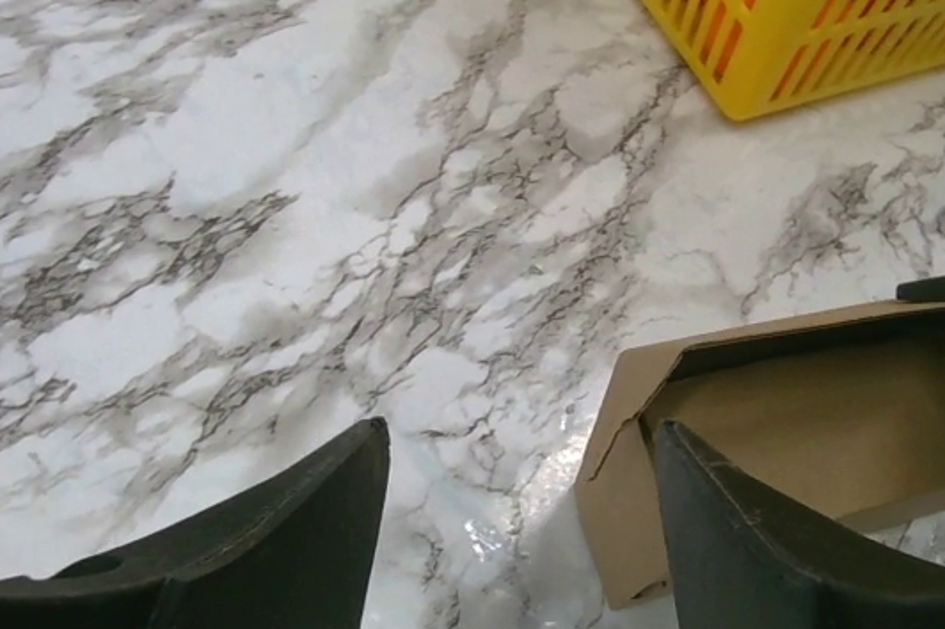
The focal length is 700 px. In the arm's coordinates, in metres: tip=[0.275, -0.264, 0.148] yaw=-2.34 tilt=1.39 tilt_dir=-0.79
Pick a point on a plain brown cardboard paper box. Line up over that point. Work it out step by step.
Plain brown cardboard paper box: at (878, 425)
Spot straight below the gripper: (493, 568)
Offset right in the picture ≈ 0.109 m
Offset up in the picture ≈ 0.024 m
Picture right, in the arm's axes = (cos(yaw), sin(yaw)) = (cos(-2.34), sin(-2.34)) = (-0.696, -0.718)
Picture up, in the arm's axes = (-sin(yaw), cos(yaw)) = (0.718, -0.696)
Move = offset right × picture right + offset up × picture up = 0.109 × (-0.696, -0.718) + 0.024 × (0.718, -0.696) = (-0.059, -0.095) m
New position = tip + move = (0.275, -0.264) + (-0.059, -0.095) = (0.216, -0.359) m
Distance to move = √((-0.059)² + (-0.095)²) = 0.112 m
Lined up before moving (within 0.02 m)? 0.112 ≥ 0.02, so no
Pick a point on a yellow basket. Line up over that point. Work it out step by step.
Yellow basket: at (787, 11)
Spot straight below the gripper: (493, 568)
Offset right in the picture ≈ 0.117 m
Offset up in the picture ≈ 0.223 m
Picture right, in the arm's axes = (cos(yaw), sin(yaw)) = (cos(-2.34), sin(-2.34)) = (-0.696, -0.718)
Picture up, in the arm's axes = (-sin(yaw), cos(yaw)) = (0.718, -0.696)
Move = offset right × picture right + offset up × picture up = 0.117 × (-0.696, -0.718) + 0.223 × (0.718, -0.696) = (0.079, -0.239) m
New position = tip + move = (0.275, -0.264) + (0.079, -0.239) = (0.354, -0.503) m
Distance to move = √(0.079² + (-0.239)²) = 0.252 m
Lined up before moving (within 0.02 m)? 0.252 ≥ 0.02, so no
